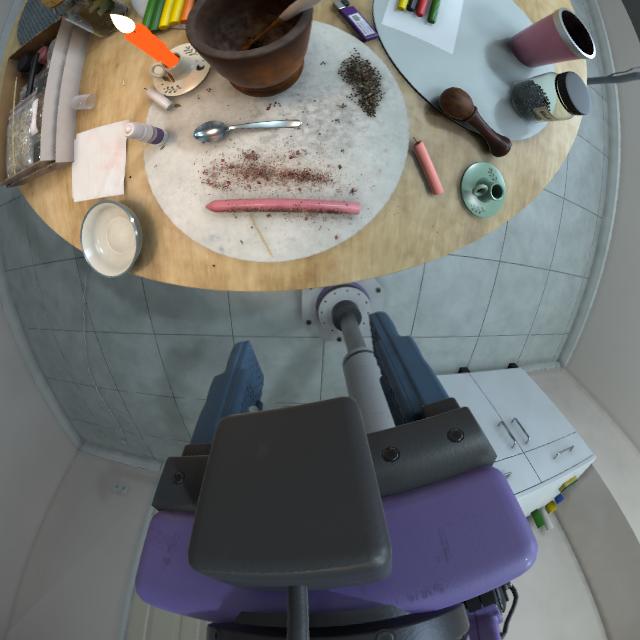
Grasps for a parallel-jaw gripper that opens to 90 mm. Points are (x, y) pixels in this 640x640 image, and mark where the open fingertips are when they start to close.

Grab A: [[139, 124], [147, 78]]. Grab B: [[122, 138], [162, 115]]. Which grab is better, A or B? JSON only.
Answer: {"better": "B", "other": "finger_hits_object"}

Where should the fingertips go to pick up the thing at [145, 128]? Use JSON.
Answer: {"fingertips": [[136, 150], [149, 115]]}

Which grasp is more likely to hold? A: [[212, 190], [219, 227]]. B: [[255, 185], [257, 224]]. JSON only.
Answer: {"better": "B", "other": "off_balance"}

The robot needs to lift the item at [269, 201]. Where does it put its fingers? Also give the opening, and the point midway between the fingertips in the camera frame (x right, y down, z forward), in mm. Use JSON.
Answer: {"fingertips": [[277, 220], [278, 190]], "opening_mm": 38, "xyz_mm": [-52, -141, 314]}

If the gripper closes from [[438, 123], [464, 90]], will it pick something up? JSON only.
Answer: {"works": true}

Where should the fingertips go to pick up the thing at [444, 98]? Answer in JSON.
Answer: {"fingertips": [[450, 83], [466, 136]]}

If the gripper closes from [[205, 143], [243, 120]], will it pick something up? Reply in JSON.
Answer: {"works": false, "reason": "finger_hits_object"}

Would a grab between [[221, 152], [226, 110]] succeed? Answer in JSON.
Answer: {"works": true}

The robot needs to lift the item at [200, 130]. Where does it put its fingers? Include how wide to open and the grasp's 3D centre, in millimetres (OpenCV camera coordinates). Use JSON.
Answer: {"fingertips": [[239, 118], [239, 139]], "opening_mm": 28, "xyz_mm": [-97, -231, 265]}

